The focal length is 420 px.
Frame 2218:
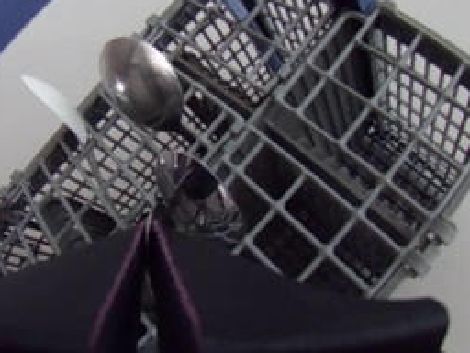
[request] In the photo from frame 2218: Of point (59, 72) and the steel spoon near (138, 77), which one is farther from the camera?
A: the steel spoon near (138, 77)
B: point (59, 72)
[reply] B
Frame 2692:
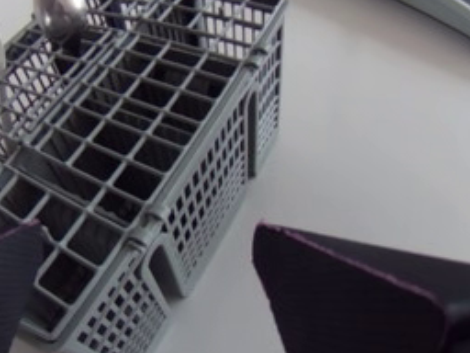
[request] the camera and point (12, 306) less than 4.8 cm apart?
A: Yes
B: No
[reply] B
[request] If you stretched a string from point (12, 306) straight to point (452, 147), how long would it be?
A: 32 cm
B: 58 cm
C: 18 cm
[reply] A
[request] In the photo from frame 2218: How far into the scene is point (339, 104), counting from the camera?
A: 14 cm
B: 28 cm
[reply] A
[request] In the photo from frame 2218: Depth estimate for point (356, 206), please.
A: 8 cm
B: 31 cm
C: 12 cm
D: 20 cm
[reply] C
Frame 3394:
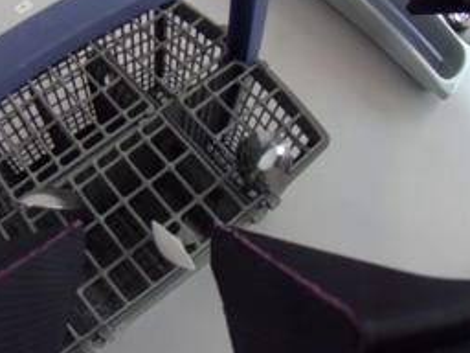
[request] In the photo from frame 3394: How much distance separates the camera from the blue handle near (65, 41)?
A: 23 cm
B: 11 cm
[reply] B
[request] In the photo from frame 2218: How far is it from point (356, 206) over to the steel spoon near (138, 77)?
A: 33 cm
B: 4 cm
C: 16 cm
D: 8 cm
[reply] D
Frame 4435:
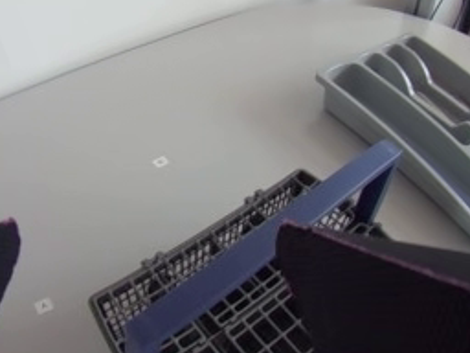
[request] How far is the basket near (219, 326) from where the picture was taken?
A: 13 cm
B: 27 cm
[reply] B
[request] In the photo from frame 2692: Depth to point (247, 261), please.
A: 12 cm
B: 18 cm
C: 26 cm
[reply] C
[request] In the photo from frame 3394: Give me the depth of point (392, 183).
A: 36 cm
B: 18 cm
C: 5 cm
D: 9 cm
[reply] A
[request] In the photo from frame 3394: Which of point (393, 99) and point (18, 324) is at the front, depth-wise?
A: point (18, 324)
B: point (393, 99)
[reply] A
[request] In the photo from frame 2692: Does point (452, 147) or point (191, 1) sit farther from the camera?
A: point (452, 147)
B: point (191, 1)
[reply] A
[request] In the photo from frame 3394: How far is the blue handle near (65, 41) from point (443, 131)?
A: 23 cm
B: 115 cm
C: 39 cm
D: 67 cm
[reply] C
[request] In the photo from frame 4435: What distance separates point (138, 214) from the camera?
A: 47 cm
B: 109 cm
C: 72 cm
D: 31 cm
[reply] A
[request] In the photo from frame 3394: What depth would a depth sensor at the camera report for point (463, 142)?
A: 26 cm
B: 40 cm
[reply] B
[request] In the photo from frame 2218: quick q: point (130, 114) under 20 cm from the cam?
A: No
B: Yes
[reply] B
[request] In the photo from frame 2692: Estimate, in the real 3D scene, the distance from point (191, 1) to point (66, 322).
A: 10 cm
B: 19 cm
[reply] B
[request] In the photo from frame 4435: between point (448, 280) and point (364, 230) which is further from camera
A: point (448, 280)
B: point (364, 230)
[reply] B
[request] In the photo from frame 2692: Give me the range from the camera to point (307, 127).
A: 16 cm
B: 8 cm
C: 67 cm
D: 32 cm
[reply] D
